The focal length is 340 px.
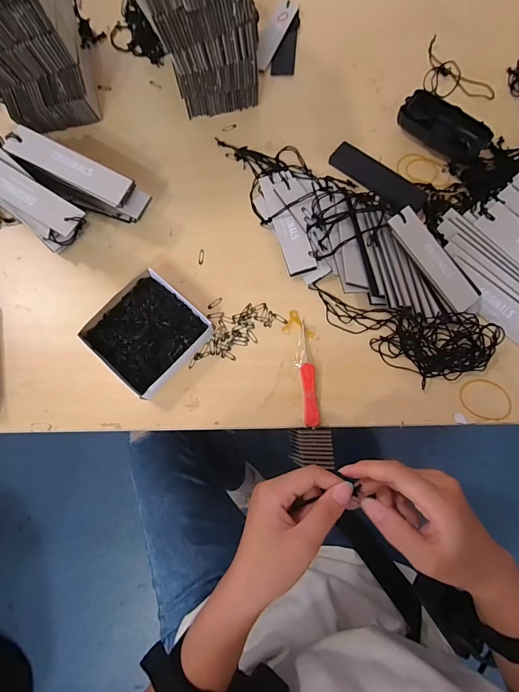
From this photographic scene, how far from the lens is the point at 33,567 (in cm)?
97.9

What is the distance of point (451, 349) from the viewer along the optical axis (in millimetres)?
370

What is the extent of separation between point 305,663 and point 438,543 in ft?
0.60

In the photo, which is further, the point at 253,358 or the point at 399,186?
the point at 399,186

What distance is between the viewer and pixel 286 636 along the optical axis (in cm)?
37.4

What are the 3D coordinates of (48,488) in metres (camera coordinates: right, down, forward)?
(-0.639, 0.431, 1.034)

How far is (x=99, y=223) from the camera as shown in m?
0.41

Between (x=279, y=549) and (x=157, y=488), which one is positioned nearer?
(x=279, y=549)

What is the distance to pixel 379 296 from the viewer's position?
370mm

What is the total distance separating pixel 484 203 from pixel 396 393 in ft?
0.80

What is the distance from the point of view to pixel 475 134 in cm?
42.6

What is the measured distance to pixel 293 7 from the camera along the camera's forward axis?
1.622 feet

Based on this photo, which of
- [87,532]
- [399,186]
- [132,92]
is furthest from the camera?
[87,532]

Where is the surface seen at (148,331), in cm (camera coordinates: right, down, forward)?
(-11.9, -1.5, 36.8)

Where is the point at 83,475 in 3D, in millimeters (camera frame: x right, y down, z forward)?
(-536, 397, 1045)

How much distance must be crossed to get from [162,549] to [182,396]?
0.29m

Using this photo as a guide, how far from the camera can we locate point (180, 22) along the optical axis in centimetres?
33.5

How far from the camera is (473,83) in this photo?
0.47 meters

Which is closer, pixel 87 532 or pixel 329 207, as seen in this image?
pixel 329 207

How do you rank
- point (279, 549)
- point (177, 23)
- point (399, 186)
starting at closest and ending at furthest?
point (279, 549) → point (177, 23) → point (399, 186)

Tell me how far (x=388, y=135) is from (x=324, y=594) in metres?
0.57

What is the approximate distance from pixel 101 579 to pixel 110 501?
0.21 meters

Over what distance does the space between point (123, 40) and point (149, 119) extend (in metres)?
0.14
